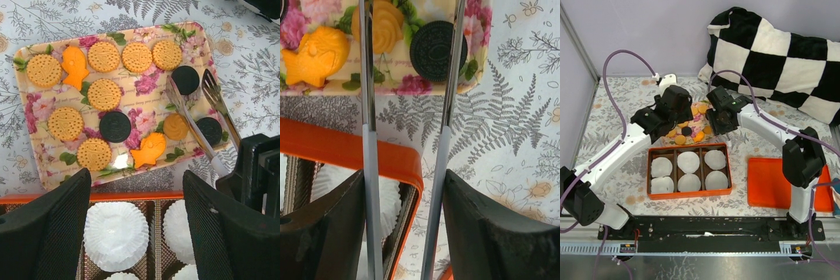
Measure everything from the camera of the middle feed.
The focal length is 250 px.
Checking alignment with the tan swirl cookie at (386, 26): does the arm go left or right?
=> Left for the tan swirl cookie at (386, 26).
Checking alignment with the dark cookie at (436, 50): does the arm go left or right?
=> Right for the dark cookie at (436, 50).
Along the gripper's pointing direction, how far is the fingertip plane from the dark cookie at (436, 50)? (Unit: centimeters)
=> Estimated 10.1 cm.
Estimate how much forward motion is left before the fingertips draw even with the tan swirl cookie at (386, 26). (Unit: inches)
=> Approx. 4.3 in.
